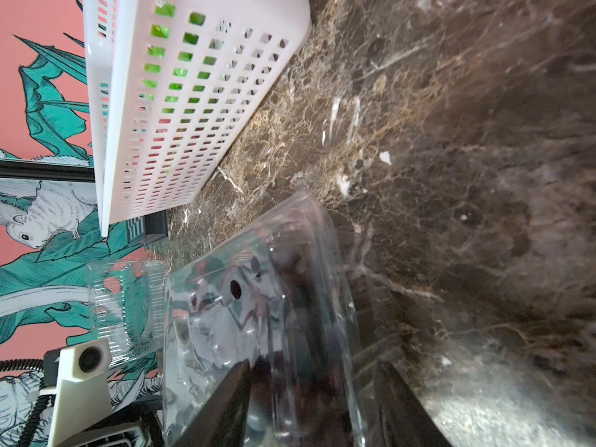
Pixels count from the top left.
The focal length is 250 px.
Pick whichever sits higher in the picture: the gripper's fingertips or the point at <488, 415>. the gripper's fingertips
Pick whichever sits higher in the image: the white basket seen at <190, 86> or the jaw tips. the white basket seen at <190, 86>
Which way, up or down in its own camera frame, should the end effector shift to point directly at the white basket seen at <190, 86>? up
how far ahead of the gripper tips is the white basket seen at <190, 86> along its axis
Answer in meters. 0.110
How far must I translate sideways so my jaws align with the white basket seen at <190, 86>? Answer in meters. left by 0.074
